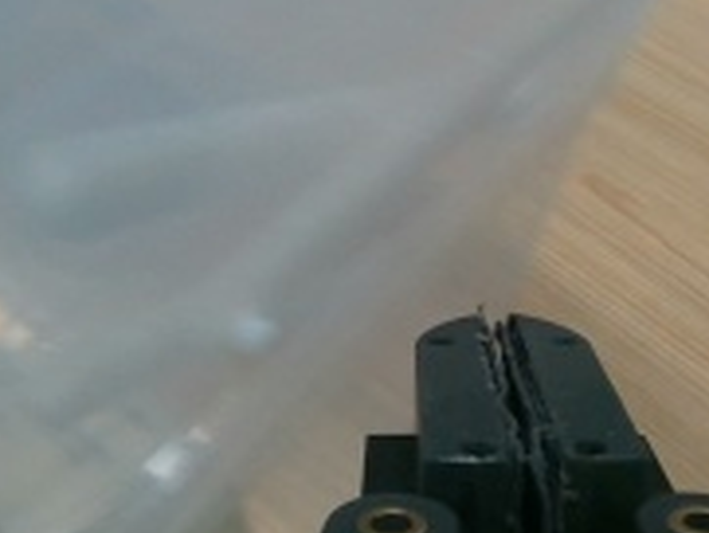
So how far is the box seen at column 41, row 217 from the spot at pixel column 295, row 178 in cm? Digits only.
7.7
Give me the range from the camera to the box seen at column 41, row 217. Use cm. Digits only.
26.5
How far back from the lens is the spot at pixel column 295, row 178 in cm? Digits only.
27.3
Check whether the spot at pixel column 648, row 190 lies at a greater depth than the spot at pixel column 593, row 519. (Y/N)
Y
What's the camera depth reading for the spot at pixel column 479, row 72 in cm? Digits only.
30.5
